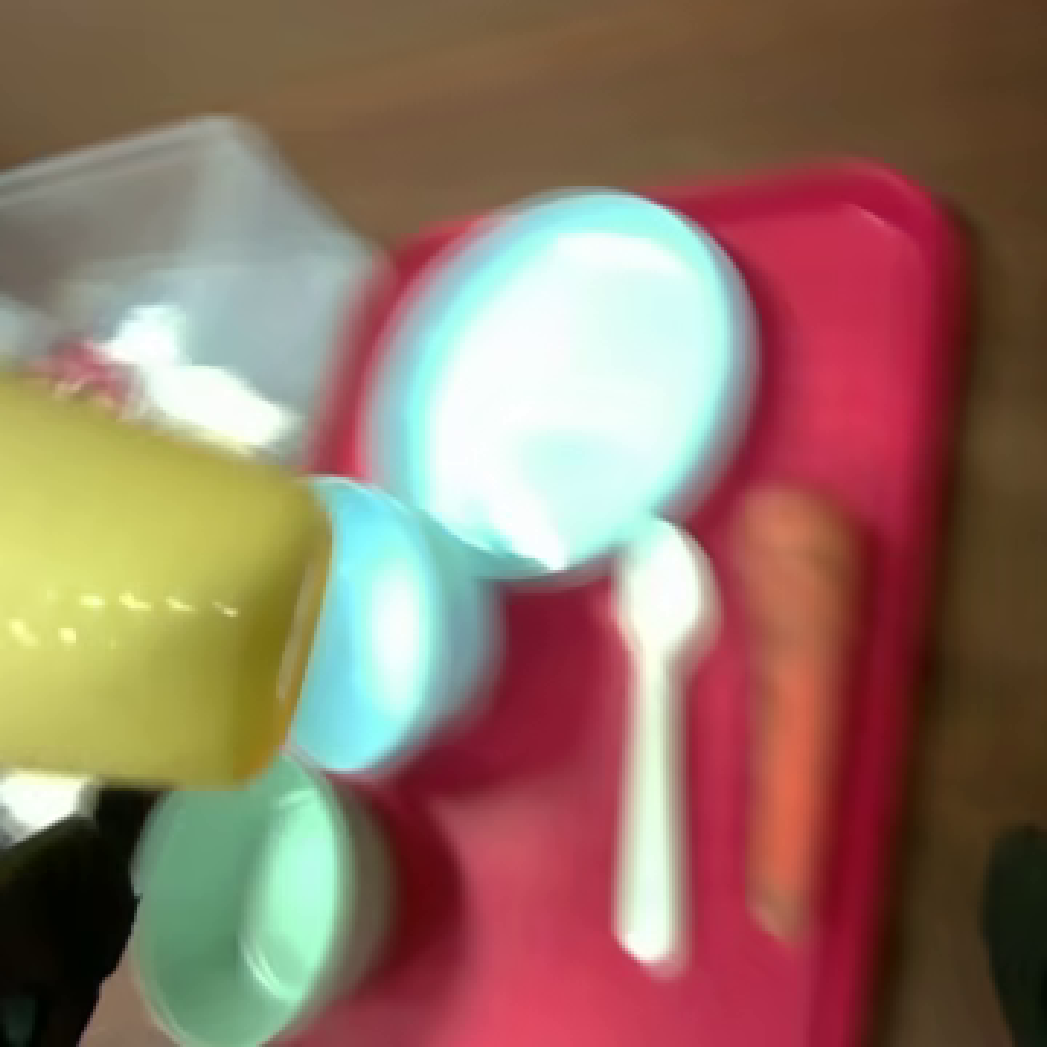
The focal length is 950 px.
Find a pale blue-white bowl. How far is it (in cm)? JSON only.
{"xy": [405, 638], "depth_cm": 37.9}
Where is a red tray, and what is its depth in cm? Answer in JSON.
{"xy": [504, 972], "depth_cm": 35.7}
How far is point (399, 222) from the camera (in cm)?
53.5
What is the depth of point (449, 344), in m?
0.47
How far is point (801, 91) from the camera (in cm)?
41.9
